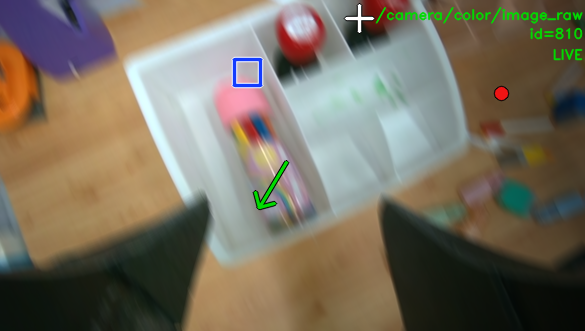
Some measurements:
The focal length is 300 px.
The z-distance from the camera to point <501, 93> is 0.518 meters.
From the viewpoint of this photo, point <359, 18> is 0.262 meters away.
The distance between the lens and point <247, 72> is 0.268 meters.
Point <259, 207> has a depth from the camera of 0.227 meters.
